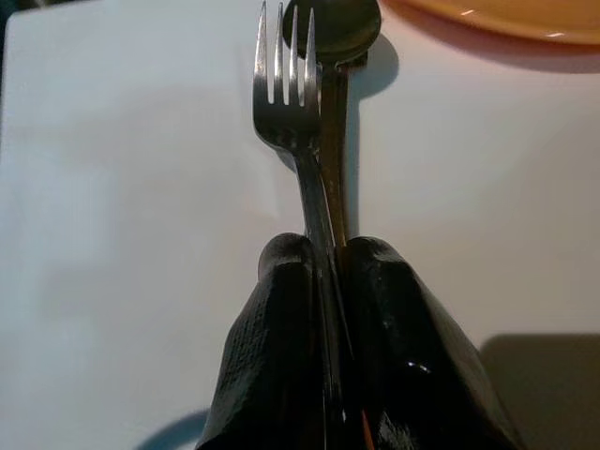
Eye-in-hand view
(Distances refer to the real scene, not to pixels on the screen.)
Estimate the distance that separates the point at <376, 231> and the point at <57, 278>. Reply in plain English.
Around 10.2 cm.
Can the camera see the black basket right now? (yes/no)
no
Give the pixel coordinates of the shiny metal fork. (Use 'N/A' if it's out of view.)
<292, 84>
